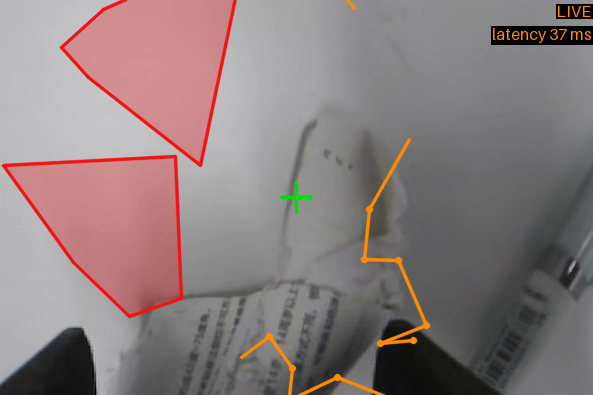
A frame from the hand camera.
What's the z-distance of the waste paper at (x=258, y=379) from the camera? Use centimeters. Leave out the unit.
10.7

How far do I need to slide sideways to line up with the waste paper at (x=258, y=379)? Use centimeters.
0.4 right

